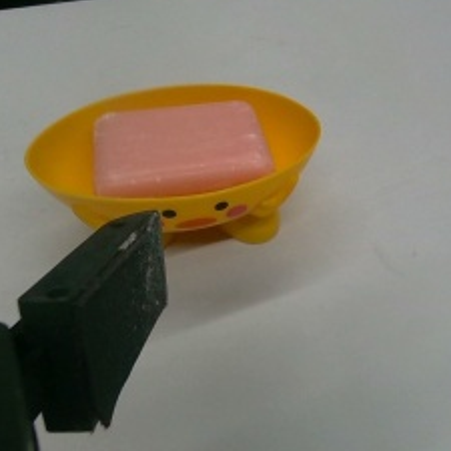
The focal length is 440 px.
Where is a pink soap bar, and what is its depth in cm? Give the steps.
Position in the image: (187, 149)
Edges: (96, 159), (265, 142)
Size in the image = sqrt((265 - 96)**2 + (159 - 142)**2) = 170 px
True size ~ 7.2 cm
Depth = focal length * true size / size in the image = 440 * 7.2 / 170 = 18.6 cm
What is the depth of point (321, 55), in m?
0.35
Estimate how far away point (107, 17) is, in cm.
35.9
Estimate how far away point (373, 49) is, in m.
0.36
